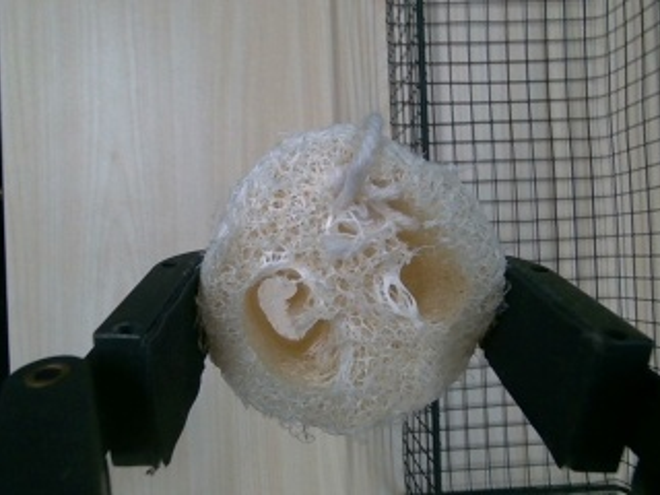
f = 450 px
**Question:** How much is the distance from the surface at column 277, row 306 to the surface at column 368, row 135?
a. 3.1 cm
b. 1.7 cm
**Answer:** a.

**Question:** whats closer to the camera the surface at column 368, row 135 or the surface at column 205, row 419
a. the surface at column 205, row 419
b. the surface at column 368, row 135
**Answer:** b.

**Question:** checking depth order, the surface at column 83, row 75 or the surface at column 388, row 343 nearer the camera?
a. the surface at column 388, row 343
b. the surface at column 83, row 75
**Answer:** a.

**Question:** Please tell me the depth of the surface at column 361, row 69 as seen from the camera.
a. 7.8 cm
b. 56.1 cm
c. 29.0 cm
d. 15.0 cm
**Answer:** c.

**Question:** how far away is the surface at column 361, row 471 from the camera in this shot
a. 16.7 cm
b. 28.5 cm
c. 48.9 cm
**Answer:** b.

